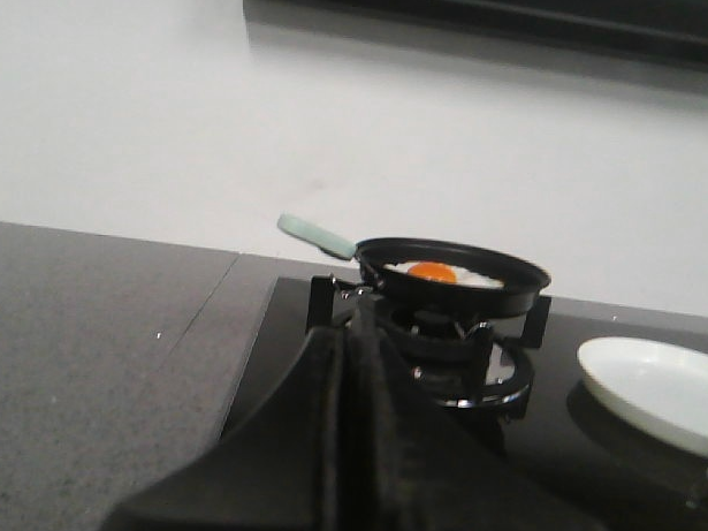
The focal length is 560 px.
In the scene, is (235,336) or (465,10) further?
(465,10)

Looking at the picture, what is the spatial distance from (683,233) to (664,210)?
4.3 cm

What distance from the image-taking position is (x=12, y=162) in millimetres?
701

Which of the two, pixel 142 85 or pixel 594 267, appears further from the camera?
pixel 594 267

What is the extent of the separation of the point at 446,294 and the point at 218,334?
0.20 metres

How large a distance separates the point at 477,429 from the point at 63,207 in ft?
1.93

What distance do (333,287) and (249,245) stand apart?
31.3 cm

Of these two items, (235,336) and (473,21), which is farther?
(473,21)

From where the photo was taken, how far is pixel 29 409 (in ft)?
1.14

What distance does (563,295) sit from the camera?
780mm

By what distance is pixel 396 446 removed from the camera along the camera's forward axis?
0.244 feet

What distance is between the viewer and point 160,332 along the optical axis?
479mm

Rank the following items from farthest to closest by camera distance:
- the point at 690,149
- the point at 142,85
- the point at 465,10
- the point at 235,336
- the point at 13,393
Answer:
the point at 690,149 → the point at 142,85 → the point at 465,10 → the point at 235,336 → the point at 13,393

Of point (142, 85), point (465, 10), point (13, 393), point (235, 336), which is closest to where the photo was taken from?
point (13, 393)

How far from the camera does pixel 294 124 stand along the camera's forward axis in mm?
698

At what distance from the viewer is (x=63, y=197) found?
0.72 metres

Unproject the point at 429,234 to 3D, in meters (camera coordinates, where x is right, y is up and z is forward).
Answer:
(0.101, 0.041, 0.749)

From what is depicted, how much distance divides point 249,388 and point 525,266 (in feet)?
0.87

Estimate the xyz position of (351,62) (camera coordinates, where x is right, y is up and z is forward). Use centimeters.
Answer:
(-0.3, 24.6, 67.7)

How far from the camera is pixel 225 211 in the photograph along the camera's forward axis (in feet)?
2.39

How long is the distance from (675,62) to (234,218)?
55.8cm

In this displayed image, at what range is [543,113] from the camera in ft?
2.31

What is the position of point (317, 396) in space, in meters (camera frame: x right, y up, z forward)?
(-0.006, -0.021, 0.091)
